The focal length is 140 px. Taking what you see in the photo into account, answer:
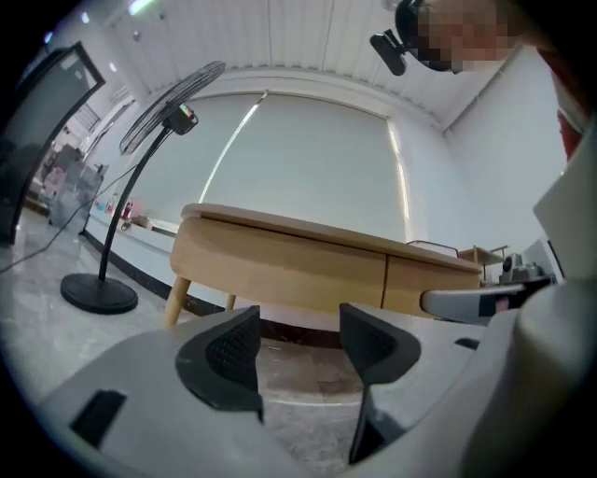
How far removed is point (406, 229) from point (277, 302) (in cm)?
128.8

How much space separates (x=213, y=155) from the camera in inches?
43.98

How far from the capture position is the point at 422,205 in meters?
0.947

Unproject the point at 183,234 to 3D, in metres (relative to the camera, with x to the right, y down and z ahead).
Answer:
(-0.221, -0.003, 0.224)

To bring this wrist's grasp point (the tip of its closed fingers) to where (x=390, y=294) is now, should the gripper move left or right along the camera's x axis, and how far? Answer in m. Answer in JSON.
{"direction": "right", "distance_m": 0.158}

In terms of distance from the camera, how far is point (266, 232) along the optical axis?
9.28 inches

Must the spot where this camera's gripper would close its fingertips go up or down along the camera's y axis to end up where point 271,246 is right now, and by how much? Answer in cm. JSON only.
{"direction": "up", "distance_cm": 3.6}

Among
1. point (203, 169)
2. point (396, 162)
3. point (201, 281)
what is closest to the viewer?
point (201, 281)

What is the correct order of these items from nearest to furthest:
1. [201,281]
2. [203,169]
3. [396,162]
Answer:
[201,281], [203,169], [396,162]

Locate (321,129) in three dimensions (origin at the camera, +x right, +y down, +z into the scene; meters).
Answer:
(0.227, -1.139, 1.280)

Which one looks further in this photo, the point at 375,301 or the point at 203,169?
the point at 203,169

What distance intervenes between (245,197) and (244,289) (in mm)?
952

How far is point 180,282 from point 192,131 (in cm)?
197.7

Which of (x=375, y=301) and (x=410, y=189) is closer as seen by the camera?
(x=375, y=301)

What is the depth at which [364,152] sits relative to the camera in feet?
4.051

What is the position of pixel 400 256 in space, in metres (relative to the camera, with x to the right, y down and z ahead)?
(0.189, 0.037, 0.231)

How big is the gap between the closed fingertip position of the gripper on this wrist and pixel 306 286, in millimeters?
113

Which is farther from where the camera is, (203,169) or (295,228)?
(203,169)

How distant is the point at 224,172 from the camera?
3.513 feet

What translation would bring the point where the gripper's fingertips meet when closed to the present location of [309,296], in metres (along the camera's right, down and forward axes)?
(0.007, 0.043, 0.107)

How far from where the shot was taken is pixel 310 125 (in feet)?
4.216

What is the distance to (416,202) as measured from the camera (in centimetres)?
100.6

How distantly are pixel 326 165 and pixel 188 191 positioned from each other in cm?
121.8

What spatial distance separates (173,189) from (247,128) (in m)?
0.970

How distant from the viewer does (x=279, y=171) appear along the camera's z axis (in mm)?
1099

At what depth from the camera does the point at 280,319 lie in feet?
2.167

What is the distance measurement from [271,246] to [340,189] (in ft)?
3.356
